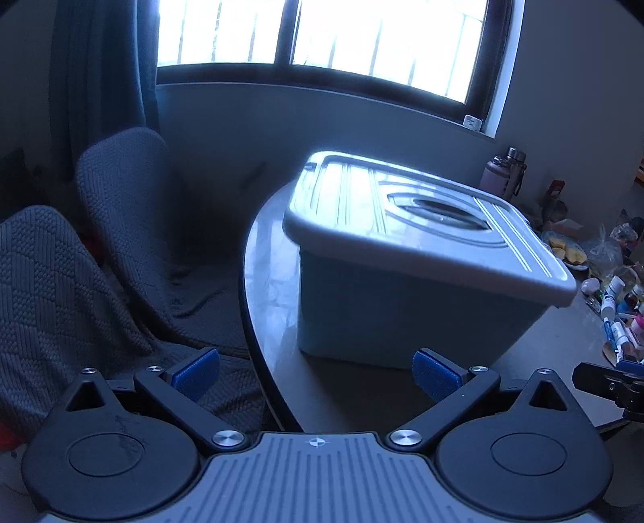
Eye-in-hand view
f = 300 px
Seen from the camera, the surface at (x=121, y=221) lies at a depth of 0.588 metres.
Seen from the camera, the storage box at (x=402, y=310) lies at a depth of 0.270 metres.
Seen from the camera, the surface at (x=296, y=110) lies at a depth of 0.815 metres.
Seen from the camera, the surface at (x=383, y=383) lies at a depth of 0.337 metres.
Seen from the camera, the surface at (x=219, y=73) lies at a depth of 0.817 metres.
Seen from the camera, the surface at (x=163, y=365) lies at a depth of 0.607 metres.
